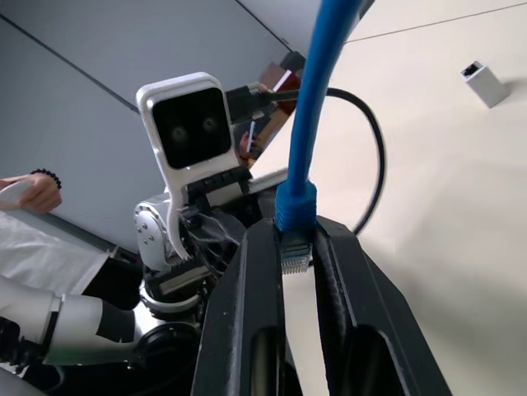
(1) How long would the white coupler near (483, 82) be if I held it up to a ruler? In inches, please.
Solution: 1.6 in.
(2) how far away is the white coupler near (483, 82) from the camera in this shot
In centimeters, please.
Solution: 24.4 cm.
